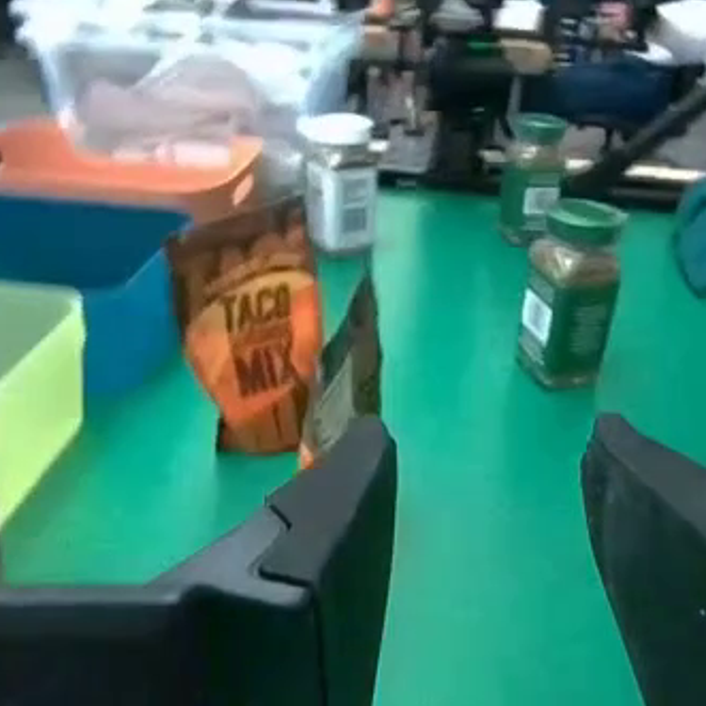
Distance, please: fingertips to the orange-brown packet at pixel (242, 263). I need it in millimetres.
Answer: About 221 millimetres straight-line.
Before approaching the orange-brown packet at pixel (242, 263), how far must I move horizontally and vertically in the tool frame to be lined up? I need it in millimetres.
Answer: Aligning the claw with the orange-brown packet at pixel (242, 263) in gripper coordinates takes 91 millimetres left and 21 millimetres down.
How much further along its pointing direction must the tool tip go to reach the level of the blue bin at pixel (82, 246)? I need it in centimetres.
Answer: Looks like 36.5 centimetres.
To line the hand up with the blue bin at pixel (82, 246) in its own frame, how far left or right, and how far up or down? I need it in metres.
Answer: Aligning the claw with the blue bin at pixel (82, 246) in the gripper's frame takes 0.245 metres left and 0.051 metres down.
